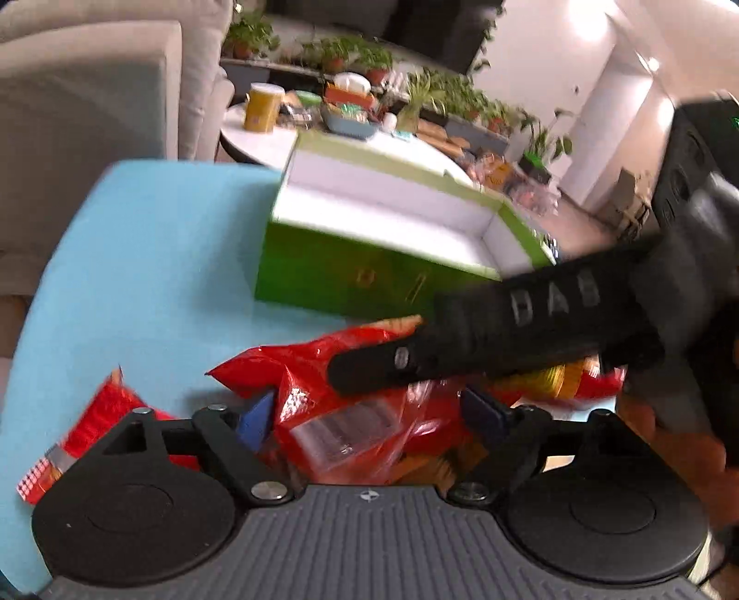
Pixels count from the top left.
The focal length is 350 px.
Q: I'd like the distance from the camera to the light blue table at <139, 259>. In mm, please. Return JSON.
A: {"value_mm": 222}
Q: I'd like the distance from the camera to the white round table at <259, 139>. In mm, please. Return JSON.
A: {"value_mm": 710}
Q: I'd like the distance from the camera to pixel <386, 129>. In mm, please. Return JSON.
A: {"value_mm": 1083}
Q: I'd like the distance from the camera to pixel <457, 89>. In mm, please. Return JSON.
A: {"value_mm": 2194}
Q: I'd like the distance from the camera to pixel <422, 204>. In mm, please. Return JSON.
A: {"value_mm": 411}
